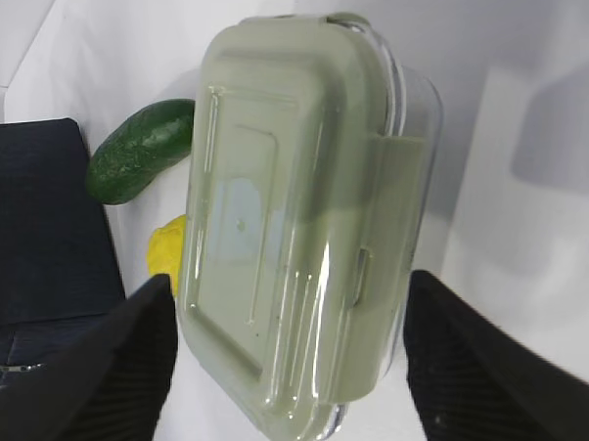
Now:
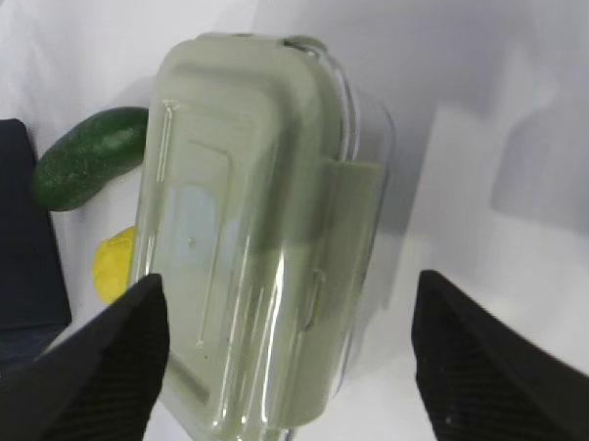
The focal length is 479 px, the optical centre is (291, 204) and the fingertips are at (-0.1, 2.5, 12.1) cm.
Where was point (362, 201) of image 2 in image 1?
[409, 178]
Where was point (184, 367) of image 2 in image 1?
[236, 345]
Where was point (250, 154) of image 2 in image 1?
[295, 134]
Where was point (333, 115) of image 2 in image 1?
[378, 89]
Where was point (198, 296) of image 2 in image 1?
[248, 278]
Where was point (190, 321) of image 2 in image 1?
[241, 301]
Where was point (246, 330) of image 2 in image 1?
[295, 308]
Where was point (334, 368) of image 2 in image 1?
[383, 345]
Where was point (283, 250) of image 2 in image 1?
[330, 229]
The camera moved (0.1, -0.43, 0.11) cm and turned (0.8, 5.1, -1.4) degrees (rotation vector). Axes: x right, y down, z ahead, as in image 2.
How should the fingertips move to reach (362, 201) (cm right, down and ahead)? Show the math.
In image 1: (409, 178)
Lens distortion: small
Corrected for the turn = (409, 178) rotated by (-0.8, -5.1, 1.4) degrees = (365, 187)
Parallax in y = 187 − 201 = -14 px
Pixels from centre = 187 − 204 = -17 px
Depth = (focal length × move down − pixels from centre × move ahead) ÷ parallax = (479 × (-0.43) − (-17) × 0.11) ÷ (-14) = (-205.97 − (-1.87)) ÷ (-14) = -204.1 ÷ (-14) = 14.6 cm
Right of the camera = (x − centre x) × depth ÷ focal length = (362 − 291) × 14.6 ÷ 479 = 2.2 cm
Down from the camera = (y − centre y) × depth ÷ focal length = (201 − 204) × 14.6 ÷ 479 = -0.1 cm
From the fingertips = (right, down, depth) − fingertips = (2.2, -0.1, 14.6) − (-0.1, 2.5, 12.1) = (2.3, -2.6, 2.5) cm
Between the fingers? no
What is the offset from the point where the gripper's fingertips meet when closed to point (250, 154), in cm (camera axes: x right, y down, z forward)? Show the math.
In image 1: (295, 134)
Lens distortion: small
Corrected for the turn = (295, 134) rotated by (-0.8, -5.1, 1.4) degrees = (254, 140)
Parallax in y = 140 − 154 = -14 px
Pixels from centre = 140 − 204 = -64 px
Depth = (focal length × move down − pixels from centre × move ahead) ÷ parallax = (479 × (-0.43) − (-64) × 0.11) ÷ (-14) = (-205.97 − (-7.04)) ÷ (-14) = -198.93 ÷ (-14) = 14.2 cm
Right of the camera = (x − centre x) × depth ÷ focal length = (250 − 291) × 14.2 ÷ 479 = -1.2 cm
Down from the camera = (y − centre y) × depth ÷ focal length = (154 − 204) × 14.2 ÷ 479 = -1.5 cm
From the fingertips = (right, down, depth) − fingertips = (-1.2, -1.5, 14.2) − (-0.1, 2.5, 12.1) = (-1.1, -4.0, 2.1) cm
Between the fingers? no
